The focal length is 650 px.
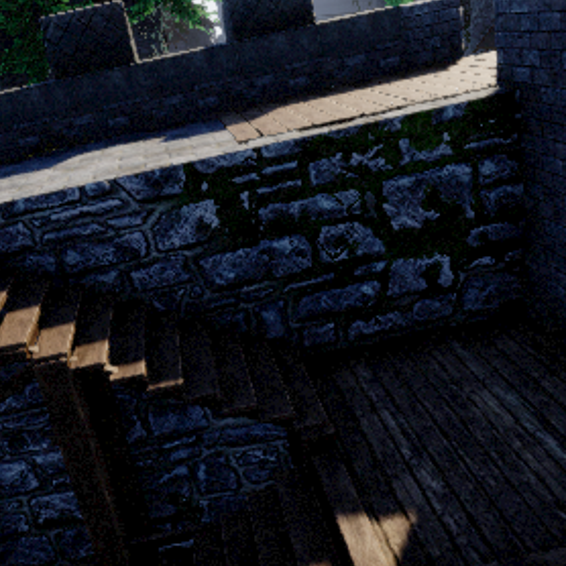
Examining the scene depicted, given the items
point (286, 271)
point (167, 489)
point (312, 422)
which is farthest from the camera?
point (167, 489)

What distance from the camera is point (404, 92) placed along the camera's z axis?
891 centimetres

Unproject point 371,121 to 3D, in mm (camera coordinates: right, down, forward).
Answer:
(999, -1918, 7782)

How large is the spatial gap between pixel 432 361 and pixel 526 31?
12.6 feet

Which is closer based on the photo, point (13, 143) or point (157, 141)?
point (157, 141)

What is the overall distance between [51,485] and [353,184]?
555 centimetres

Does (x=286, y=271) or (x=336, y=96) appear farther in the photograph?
(x=336, y=96)

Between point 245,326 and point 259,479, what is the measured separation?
232 cm

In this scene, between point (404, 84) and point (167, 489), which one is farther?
point (404, 84)

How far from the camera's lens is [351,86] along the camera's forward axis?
1037cm

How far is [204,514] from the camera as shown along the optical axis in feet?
30.0

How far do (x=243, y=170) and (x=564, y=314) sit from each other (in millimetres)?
4058

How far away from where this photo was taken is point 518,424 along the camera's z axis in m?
6.88

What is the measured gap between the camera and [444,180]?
7999 millimetres

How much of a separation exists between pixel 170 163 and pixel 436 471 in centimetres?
435

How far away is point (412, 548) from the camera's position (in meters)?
5.60

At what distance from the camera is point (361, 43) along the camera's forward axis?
10.6m

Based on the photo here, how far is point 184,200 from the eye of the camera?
7457 millimetres

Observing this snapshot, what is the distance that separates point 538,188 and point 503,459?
3.21 metres

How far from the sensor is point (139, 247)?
24.8ft

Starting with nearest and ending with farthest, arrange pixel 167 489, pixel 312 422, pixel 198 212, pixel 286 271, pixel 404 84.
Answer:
1. pixel 312 422
2. pixel 198 212
3. pixel 286 271
4. pixel 167 489
5. pixel 404 84

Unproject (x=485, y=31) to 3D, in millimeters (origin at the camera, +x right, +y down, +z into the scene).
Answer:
(13754, -17568, 46824)

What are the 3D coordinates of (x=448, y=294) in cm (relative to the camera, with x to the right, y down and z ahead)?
(203, 12, 858)
